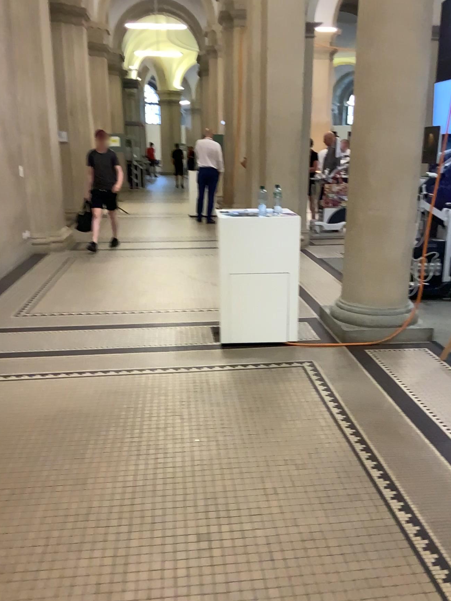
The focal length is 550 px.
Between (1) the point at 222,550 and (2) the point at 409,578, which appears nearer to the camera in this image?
(2) the point at 409,578

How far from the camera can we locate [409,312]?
4.44 metres

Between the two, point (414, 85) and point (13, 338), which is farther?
point (13, 338)

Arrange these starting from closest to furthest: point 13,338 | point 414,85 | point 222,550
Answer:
point 222,550, point 414,85, point 13,338

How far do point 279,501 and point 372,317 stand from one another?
2284 millimetres

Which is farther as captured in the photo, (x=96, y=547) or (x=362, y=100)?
(x=362, y=100)

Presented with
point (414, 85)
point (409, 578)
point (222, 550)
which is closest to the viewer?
point (409, 578)

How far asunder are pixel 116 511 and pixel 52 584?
0.41 metres

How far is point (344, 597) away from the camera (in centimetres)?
185

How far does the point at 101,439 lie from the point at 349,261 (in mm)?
2451

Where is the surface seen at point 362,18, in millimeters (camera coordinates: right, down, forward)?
(948, -1954, 3790)

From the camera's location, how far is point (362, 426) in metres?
2.98

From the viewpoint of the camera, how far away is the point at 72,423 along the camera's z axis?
3.01m

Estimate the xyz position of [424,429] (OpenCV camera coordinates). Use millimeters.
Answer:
(1056, 682, 2924)

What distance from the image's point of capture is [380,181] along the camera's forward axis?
13.3 ft

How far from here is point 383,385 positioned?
3501 mm

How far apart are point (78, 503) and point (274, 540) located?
2.75 ft

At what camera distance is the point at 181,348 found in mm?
4090

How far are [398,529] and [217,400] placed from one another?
1.38 m

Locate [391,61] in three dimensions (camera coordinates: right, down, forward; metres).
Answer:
(1.16, -1.68, 3.85)

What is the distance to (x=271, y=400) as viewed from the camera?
330 centimetres

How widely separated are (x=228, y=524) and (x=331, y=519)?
42cm

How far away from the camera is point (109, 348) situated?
4.08m
